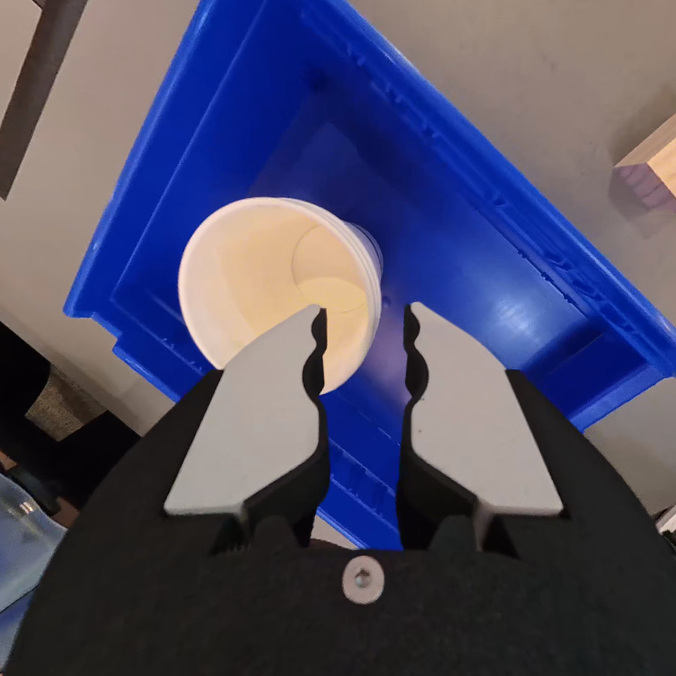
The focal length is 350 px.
How much farther from the viewer is the blue bin at pixel (472, 231) than the spot at (189, 63)? Answer in a sentence.
Answer: The difference in camera distance, the blue bin at pixel (472, 231) minus the spot at (189, 63), is 0.082 m.
How much farther from the viewer is the spot at (101, 410) than the spot at (458, 303)? Answer in a sentence.
Answer: The difference in camera distance, the spot at (101, 410) minus the spot at (458, 303), is 1.248 m.
How much farther from the viewer is the spot at (112, 379) than the spot at (621, 221)? Answer in a sentence.
Answer: The difference in camera distance, the spot at (112, 379) minus the spot at (621, 221), is 0.166 m.
